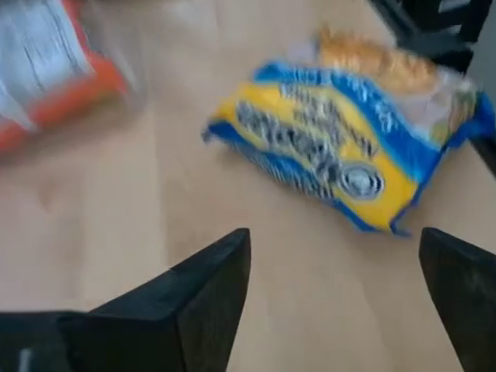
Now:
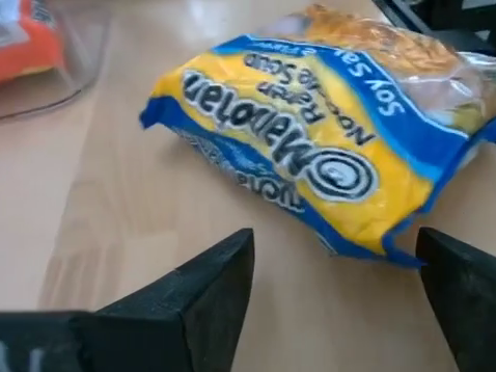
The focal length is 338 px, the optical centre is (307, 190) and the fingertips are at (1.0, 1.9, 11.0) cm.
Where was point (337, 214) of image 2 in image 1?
[360, 209]
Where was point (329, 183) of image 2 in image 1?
[353, 187]
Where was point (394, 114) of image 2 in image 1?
[391, 132]
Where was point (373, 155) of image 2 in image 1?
[379, 165]
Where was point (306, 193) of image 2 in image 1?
[339, 194]
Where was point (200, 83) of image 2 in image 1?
[251, 112]
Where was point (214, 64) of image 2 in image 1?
[258, 96]
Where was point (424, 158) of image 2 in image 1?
[413, 166]
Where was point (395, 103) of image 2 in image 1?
[392, 122]
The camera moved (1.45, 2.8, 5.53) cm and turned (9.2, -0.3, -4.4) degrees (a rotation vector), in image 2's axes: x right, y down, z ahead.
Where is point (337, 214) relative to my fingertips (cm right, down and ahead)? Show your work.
Match in image 1: (360, 209)
Lens distortion: small
With the camera's turn undone = (360, 209) rotated by (-9.2, 0.3, 4.4) degrees = (359, 269)
Shift in y = 269 - 214 = 55 px
Pixels from centre = 269 - 190 = 79 px
Depth = (focal length × move down - pixels from centre × move ahead) / shift = (338 × 2.8 - 79 × 5.53) / 55 = (946.4 - 436.87) / 55 = 509.53 / 55 = 9.3 cm
Right of the camera = (x - centre x) × depth / focal length = (337 - 307) × 9.3 / 338 = 0.8 cm
Down from the camera = (y - centre y) × depth / focal length = (214 - 190) × 9.3 / 338 = 0.7 cm
Offset = (right, down, depth) - fingertips = (0.8, 0.7, 9.3) - (1.0, 1.9, 11.0) = (-0.2, -1.2, -1.7) cm
If I closed now, would that point be between the fingertips? maybe
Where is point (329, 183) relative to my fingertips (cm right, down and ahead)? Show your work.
Match in image 1: (353, 187)
Lens distortion: small
With the camera's turn undone = (353, 187) rotated by (-9.2, 0.3, 4.4) degrees = (353, 245)
Shift in y = 245 - 183 = 62 px
Pixels from centre = 245 - 190 = 55 px
Depth = (focal length × move down - pixels from centre × move ahead) / shift = (338 × 2.8 - 55 × 5.53) / 62 = (946.4 - 304.15) / 62 = 642.25 / 62 = 10.4 cm
Right of the camera = (x - centre x) × depth / focal length = (329 - 307) × 10.4 / 338 = 0.7 cm
Down from the camera = (y - centre y) × depth / focal length = (183 - 190) × 10.4 / 338 = -0.2 cm
Offset = (right, down, depth) - fingertips = (0.7, -0.2, 10.4) - (1.0, 1.9, 11.0) = (-0.3, -2.1, -0.6) cm
If I closed now, would that point be between the fingertips? no
